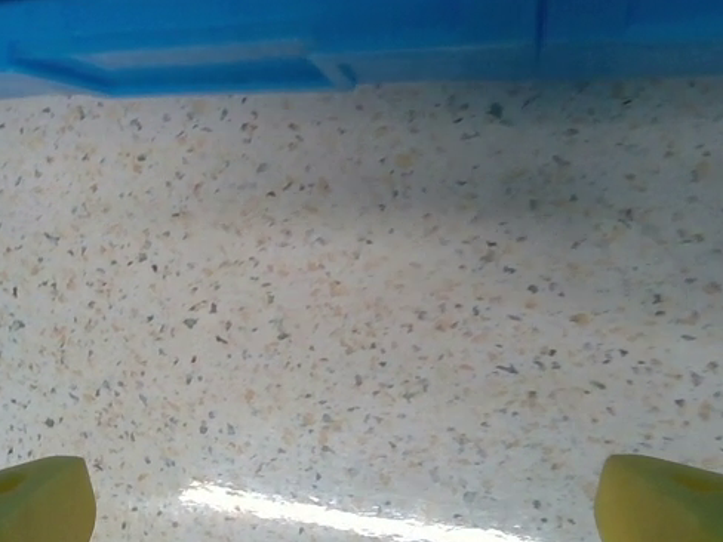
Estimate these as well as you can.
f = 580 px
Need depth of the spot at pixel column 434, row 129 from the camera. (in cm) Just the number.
15.7
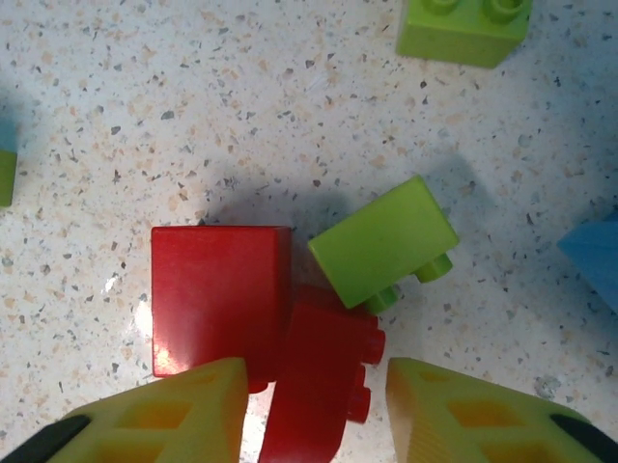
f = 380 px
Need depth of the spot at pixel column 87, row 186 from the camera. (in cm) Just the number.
12.7
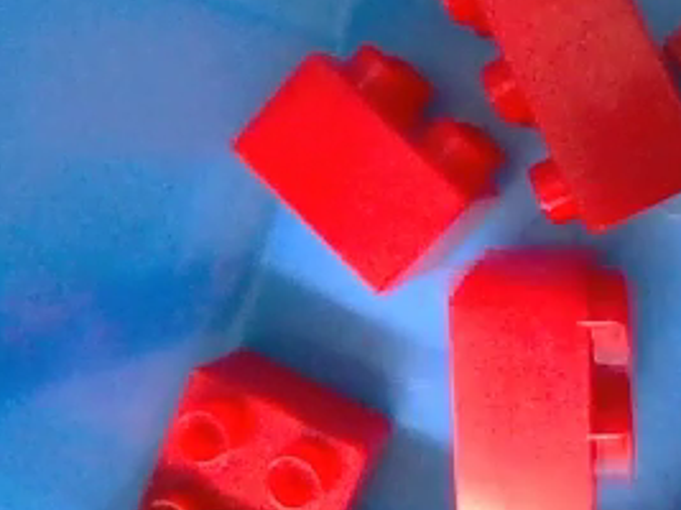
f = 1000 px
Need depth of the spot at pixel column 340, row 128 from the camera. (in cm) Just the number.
15.3
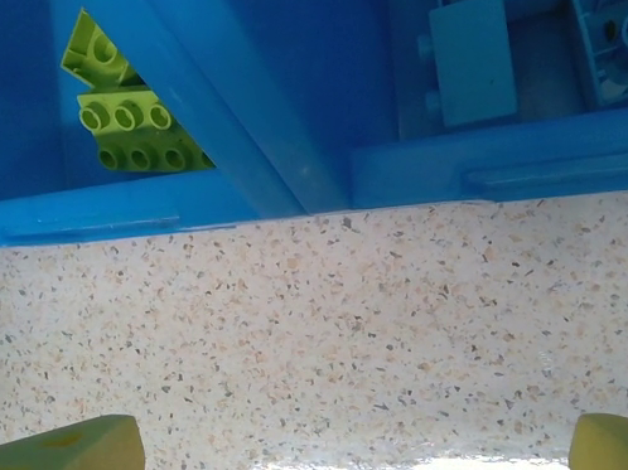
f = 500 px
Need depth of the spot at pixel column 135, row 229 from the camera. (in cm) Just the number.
16.2
